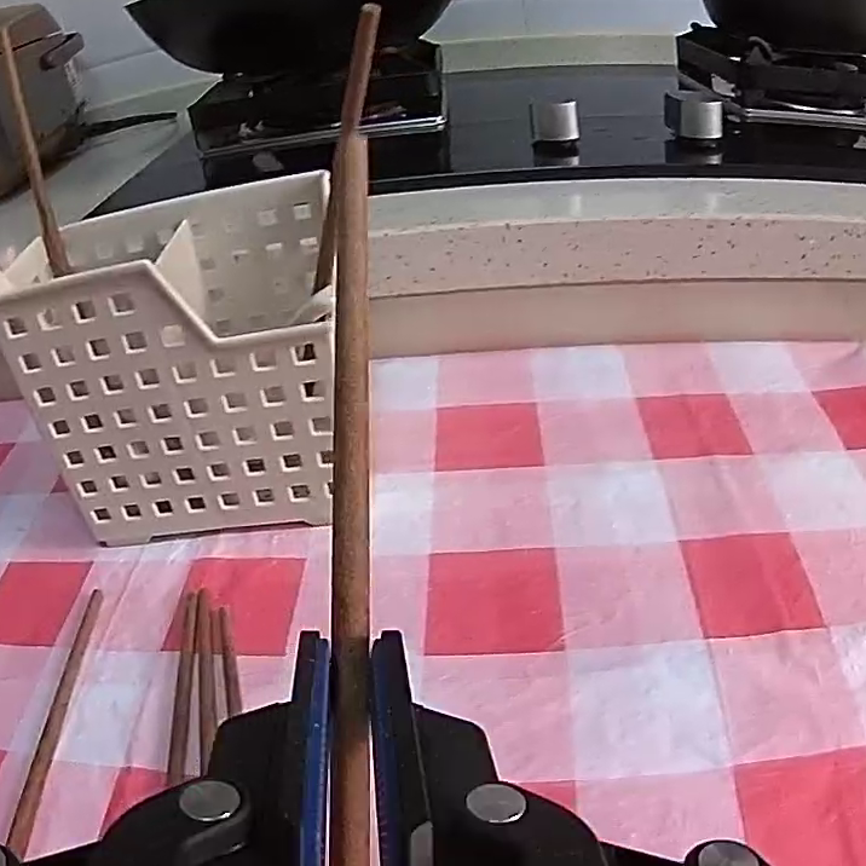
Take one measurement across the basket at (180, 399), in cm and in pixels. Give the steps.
Real size ≈ 16.1 cm
Opposite edges: (135, 209), (169, 534)
Apparent size = sqrt((169 - 135)^2 + (534 - 209)^2) = 327 px
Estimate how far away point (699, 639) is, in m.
0.266
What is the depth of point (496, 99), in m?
0.629
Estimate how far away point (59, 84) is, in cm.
73.8
